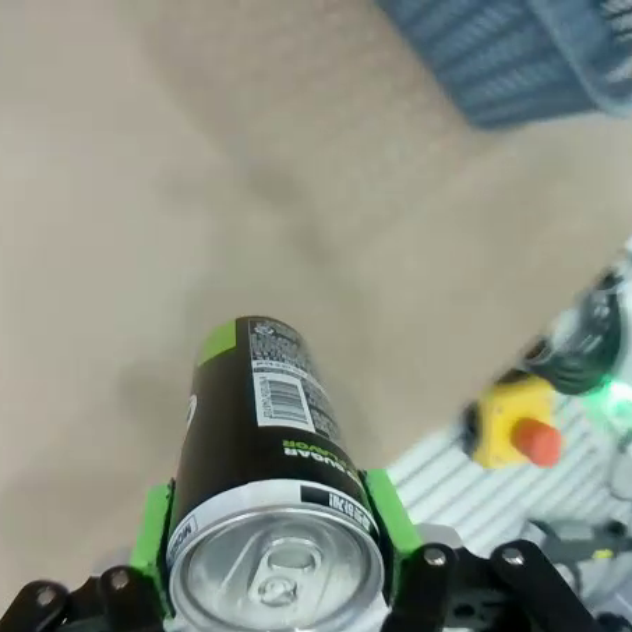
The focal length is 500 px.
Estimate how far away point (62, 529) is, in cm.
30.7
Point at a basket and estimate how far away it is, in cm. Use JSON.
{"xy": [516, 62], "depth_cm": 20.5}
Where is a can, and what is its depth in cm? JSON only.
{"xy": [274, 557], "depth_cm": 11.3}
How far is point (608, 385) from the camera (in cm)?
47.4
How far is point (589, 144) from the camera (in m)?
0.30
